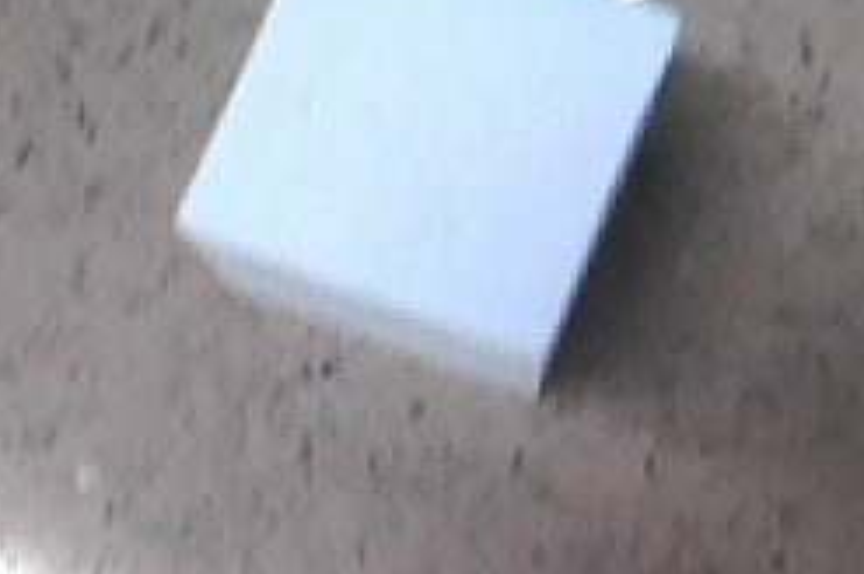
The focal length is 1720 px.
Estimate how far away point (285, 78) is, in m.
0.255
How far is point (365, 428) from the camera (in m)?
0.308
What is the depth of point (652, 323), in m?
0.313
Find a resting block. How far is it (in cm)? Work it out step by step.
Position in the image: (428, 134)
Endpoints: (245, 65), (608, 212)
Span in the image = √((608 − 245)² + (212 − 65)²) = 392 px
Actual span ≈ 5.8 cm
Depth = focal length × actual span / span in the image = 1720 × 5.8 / 392 = 25.4 cm
